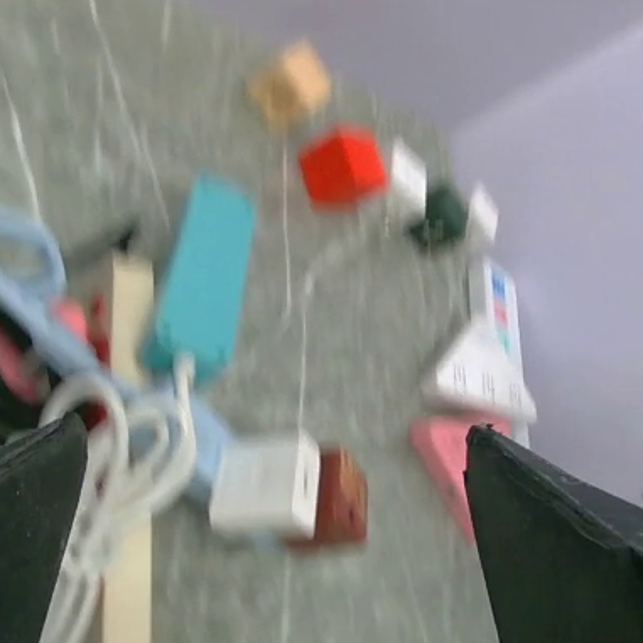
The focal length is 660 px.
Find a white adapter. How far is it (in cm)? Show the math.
Location: (270, 473)
Edges: (217, 482), (318, 484)
Apparent size = √((318 - 217)² + (484 - 482)²) = 101 px
True size ≈ 6.2 cm
Depth = focal length · true size / apparent size = 660 · 6.2 / 101 = 40.5 cm
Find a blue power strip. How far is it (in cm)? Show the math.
Location: (203, 291)
Edges: (168, 270), (243, 290)
Apparent size = √((243 - 168)² + (290 - 270)²) = 78 px
True size ≈ 5.2 cm
Depth = focal length · true size / apparent size = 660 · 5.2 / 78 = 44.0 cm
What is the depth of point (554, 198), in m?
0.872
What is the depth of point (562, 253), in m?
0.865
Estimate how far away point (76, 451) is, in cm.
14.4
